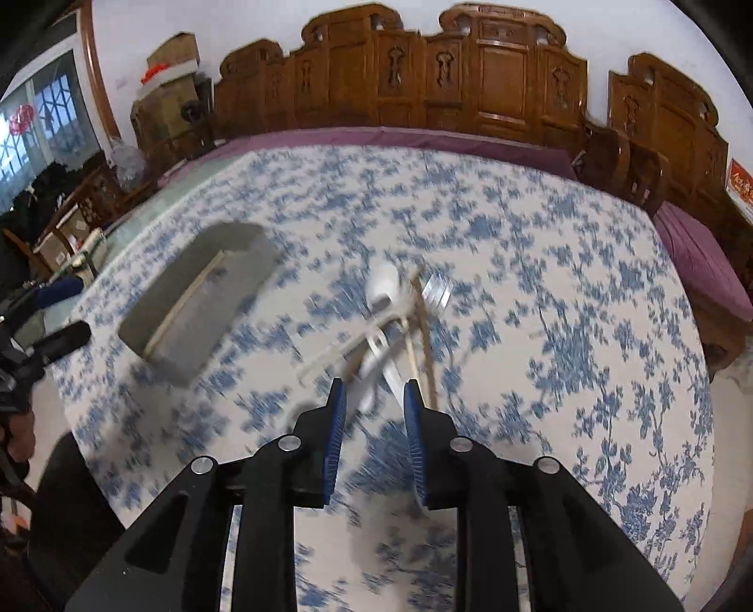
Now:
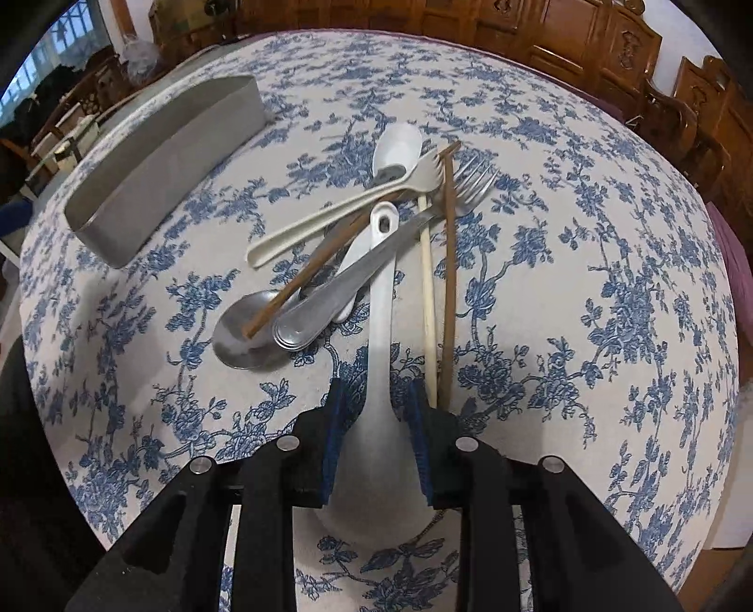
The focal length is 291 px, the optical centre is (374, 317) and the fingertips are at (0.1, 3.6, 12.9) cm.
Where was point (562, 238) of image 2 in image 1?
[506, 321]
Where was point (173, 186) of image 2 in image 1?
[215, 320]
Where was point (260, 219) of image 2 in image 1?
[296, 349]
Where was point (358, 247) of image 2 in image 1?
[368, 361]
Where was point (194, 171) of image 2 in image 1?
[229, 308]
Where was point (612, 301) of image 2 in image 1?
[552, 354]
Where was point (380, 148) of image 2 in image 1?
[369, 285]
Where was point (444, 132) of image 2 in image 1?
[412, 255]
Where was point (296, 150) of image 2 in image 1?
[307, 289]
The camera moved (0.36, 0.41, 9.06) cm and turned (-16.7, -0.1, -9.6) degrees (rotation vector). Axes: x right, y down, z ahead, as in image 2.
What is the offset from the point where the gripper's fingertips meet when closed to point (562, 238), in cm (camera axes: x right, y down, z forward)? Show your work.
Same point in image 1: (506, 321)
Lens distortion: too large to triangulate
Depth ≈ 16.5 cm
Right of the camera ≈ 13.0 cm
Down from the camera ≈ -5.4 cm
From the fingertips = (right, down, depth) - fingertips = (13.0, -5.4, 16.5) - (0.1, 3.6, 12.9) = (12.9, -9.0, 3.6) cm
Would the fingertips close on that exact spot? no
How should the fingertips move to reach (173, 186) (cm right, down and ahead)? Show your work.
Same point in image 1: (215, 320)
Lens distortion: too large to triangulate
Depth ≈ 17.2 cm
Right of the camera ≈ -16.0 cm
Down from the camera ≈ -10.5 cm
From the fingertips = (right, down, depth) - fingertips = (-16.0, -10.5, 17.2) - (0.1, 3.6, 12.9) = (-16.1, -14.1, 4.3) cm
Would the fingertips close on that exact spot? no
